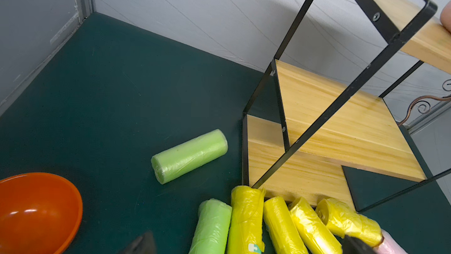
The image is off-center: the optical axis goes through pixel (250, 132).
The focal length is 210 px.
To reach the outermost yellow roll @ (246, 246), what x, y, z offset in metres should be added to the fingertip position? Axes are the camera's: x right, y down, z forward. [-0.004, 0.116, 0.227]
